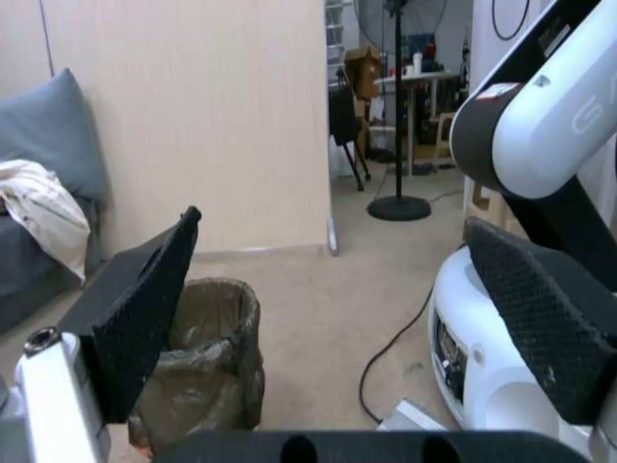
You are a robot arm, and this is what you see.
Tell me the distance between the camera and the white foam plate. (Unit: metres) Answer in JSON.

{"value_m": null}

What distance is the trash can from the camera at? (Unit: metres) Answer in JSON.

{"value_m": 0.47}

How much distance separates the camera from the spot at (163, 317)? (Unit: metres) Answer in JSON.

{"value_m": 0.09}

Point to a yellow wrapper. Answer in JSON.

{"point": null}

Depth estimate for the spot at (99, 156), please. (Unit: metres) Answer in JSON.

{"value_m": 1.48}

